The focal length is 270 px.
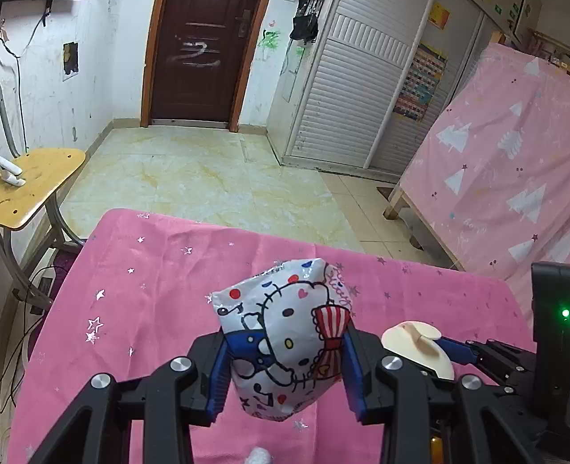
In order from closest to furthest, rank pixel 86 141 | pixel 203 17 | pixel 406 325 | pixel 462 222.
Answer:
pixel 406 325 < pixel 462 222 < pixel 86 141 < pixel 203 17

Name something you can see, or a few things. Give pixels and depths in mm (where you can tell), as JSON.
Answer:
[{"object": "tiled floor", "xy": [205, 176], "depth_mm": 1716}, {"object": "yellow-seated chair", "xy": [21, 190]}, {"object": "crumpled Hello Kitty wrapper", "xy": [284, 337], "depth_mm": 96}, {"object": "pink star-print tablecloth", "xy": [150, 297], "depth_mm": 190}, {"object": "white clip", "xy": [10, 170]}]

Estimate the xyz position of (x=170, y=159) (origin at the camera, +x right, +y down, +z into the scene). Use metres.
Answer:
(-0.812, -0.523, 1.788)

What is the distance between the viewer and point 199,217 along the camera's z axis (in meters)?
1.415

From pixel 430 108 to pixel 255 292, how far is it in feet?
8.457

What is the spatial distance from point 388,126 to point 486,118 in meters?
0.971

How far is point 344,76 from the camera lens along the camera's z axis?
1.671m

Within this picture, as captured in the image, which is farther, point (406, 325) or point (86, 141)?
point (86, 141)

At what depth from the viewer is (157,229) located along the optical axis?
24.3cm

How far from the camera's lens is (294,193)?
1.824m

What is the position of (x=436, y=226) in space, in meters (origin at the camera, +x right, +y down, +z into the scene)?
(0.905, -0.039, 1.459)

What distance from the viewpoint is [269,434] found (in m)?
0.139

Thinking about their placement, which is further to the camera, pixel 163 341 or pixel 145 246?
pixel 145 246

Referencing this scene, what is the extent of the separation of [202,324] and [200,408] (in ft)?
0.435

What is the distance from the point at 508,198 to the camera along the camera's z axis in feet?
3.491

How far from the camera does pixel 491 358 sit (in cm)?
15.8

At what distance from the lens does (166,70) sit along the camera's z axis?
1878 millimetres

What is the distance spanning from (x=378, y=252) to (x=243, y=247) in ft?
4.792
